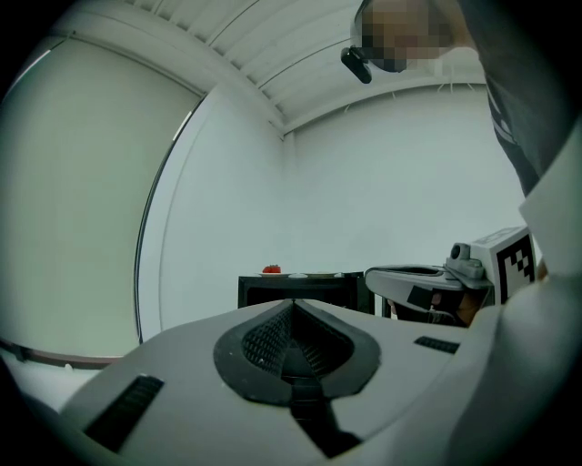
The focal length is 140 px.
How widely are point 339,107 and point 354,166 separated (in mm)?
833

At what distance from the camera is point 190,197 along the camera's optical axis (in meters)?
0.662

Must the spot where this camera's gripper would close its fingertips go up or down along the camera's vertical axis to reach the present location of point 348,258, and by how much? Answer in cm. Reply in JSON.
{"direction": "down", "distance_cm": 14.5}

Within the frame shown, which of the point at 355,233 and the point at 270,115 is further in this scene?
the point at 270,115

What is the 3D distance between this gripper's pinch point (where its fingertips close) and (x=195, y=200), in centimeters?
83.6

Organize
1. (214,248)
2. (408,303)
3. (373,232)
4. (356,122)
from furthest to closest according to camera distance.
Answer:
(356,122), (373,232), (214,248), (408,303)

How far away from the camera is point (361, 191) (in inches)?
40.10

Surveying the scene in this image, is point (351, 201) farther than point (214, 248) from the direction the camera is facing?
Yes

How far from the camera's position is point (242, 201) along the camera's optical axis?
96.3cm

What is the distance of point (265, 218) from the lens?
1.136 m

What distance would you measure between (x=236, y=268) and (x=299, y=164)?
1211 mm

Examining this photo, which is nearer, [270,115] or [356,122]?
[356,122]

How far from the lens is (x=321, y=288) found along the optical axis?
1.247 feet

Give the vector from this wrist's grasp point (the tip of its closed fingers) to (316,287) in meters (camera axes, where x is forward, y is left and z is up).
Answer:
(0.271, -0.064, -0.107)

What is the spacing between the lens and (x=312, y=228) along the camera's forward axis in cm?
120.5

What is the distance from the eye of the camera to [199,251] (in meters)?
0.667

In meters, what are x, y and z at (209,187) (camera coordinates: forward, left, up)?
(0.765, 0.518, 0.276)

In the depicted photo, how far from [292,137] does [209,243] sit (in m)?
1.531

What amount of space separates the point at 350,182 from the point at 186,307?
140.8 centimetres

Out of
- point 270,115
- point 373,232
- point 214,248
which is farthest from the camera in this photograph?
point 270,115

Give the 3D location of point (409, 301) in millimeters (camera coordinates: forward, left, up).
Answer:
(101, -114, -68)

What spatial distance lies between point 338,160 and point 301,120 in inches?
31.11

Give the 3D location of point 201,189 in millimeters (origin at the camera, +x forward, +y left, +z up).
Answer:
(720, 545, 254)

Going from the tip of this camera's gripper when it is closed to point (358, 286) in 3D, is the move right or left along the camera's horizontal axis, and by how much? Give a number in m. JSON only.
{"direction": "right", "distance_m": 0.167}

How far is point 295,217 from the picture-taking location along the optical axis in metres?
1.294

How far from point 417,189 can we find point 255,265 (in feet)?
4.322

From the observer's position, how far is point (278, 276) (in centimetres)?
41.8
